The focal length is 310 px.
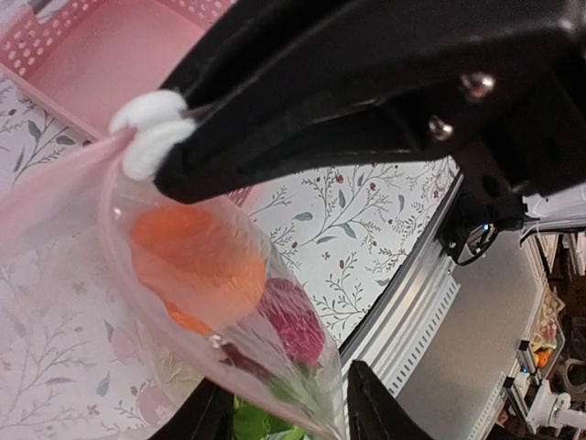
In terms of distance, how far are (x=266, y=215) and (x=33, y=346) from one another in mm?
295

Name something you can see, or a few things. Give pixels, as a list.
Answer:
- bag (210,275)

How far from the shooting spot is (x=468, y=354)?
500mm

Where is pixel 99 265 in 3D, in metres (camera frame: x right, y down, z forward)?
(-0.186, 0.048, 0.264)

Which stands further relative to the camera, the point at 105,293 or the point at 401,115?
the point at 105,293

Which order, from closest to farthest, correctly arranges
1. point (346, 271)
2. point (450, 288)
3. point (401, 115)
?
1. point (401, 115)
2. point (346, 271)
3. point (450, 288)

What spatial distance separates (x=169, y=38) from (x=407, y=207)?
40.0 centimetres

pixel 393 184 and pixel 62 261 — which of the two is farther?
pixel 393 184

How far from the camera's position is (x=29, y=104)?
23.8cm

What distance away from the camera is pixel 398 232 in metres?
0.44

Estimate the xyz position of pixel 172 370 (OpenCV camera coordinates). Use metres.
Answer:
(-0.122, 0.160, 0.281)

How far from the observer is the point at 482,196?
0.08 metres

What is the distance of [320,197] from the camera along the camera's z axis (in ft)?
1.25

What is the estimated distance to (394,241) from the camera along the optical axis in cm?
43.0

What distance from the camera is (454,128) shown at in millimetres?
62

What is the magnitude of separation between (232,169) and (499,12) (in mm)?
50

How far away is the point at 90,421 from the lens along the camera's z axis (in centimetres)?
23.3

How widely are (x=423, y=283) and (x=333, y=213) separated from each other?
198 mm
